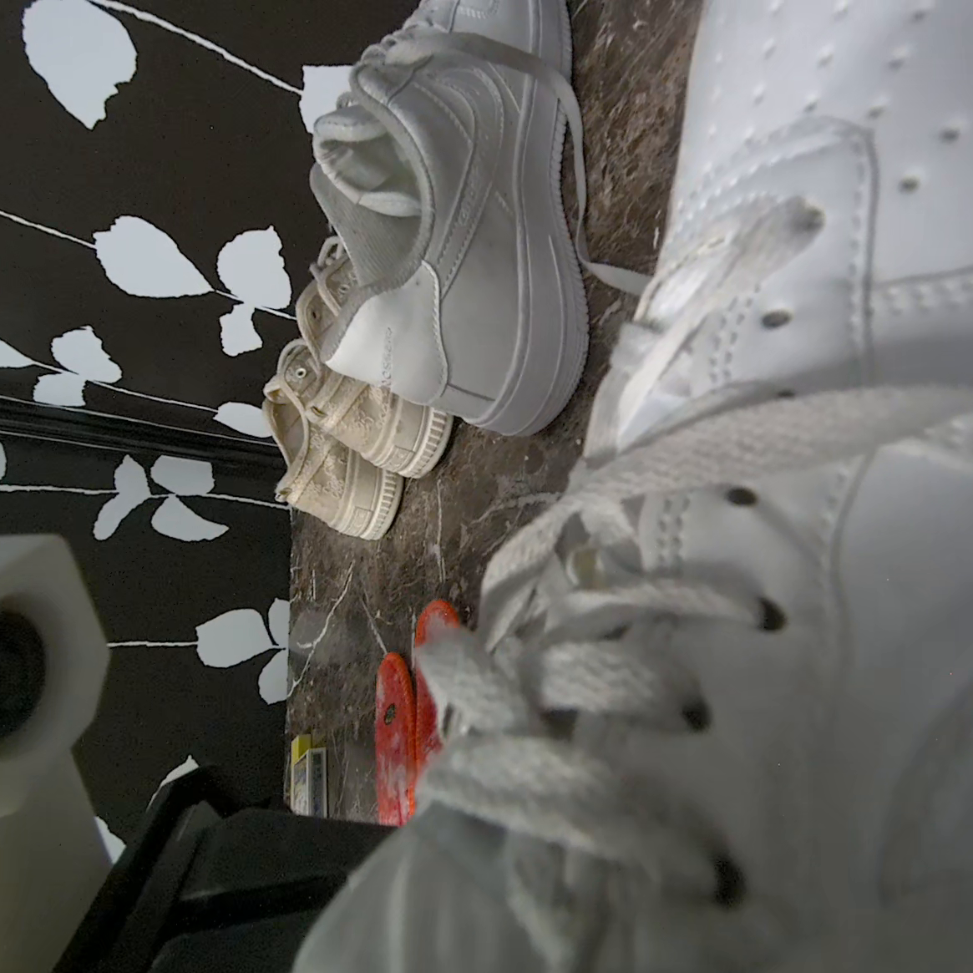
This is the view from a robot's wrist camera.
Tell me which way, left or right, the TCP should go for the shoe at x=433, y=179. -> The lateral correction needed for the shoe at x=433, y=179 is to the left.
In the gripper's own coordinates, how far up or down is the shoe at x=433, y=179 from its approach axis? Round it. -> In the eye-in-hand camera, the up/down gap between the gripper's aim and the shoe at x=433, y=179 is 0.10 m up.
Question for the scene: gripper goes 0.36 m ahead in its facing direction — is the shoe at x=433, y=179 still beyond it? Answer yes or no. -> No.
